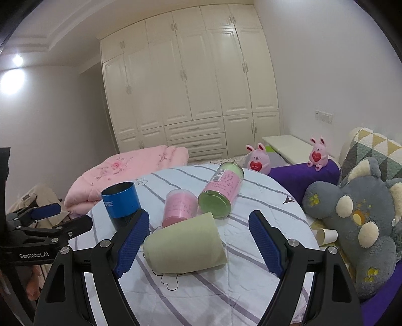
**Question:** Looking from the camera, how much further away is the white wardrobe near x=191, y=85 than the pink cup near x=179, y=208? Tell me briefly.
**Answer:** 4.9 feet more distance.

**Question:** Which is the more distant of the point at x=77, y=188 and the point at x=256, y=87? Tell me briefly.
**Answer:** The point at x=256, y=87.

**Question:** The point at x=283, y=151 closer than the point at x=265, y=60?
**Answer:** Yes

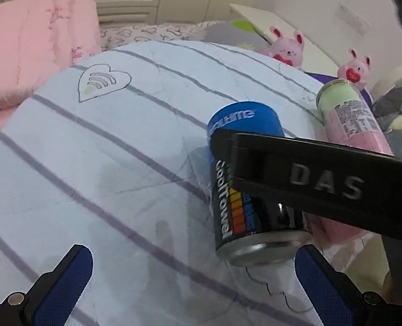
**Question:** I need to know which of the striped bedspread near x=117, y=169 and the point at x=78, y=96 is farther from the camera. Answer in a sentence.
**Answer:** My answer is the point at x=78, y=96.

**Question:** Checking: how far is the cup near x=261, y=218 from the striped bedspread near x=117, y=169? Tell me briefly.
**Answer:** Estimated: 0.4 feet.

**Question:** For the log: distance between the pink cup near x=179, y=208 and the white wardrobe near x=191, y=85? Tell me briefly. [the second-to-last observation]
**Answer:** About 6.2 feet apart.

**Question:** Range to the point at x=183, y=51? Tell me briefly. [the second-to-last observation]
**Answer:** Somewhere near 5.0 feet.

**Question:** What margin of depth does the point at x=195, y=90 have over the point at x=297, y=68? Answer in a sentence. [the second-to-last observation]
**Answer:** It's 2.4 feet farther away.

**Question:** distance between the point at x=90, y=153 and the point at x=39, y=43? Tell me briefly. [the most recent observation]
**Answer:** Estimated: 2.3 feet.

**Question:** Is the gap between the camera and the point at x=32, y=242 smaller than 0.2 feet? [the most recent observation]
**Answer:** No

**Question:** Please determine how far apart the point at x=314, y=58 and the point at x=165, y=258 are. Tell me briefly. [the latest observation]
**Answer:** 4.2 feet

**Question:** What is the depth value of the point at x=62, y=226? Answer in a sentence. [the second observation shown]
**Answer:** It's 0.5 feet away.

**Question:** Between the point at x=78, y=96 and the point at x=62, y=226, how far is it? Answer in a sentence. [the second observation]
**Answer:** It comes to 0.5 feet.

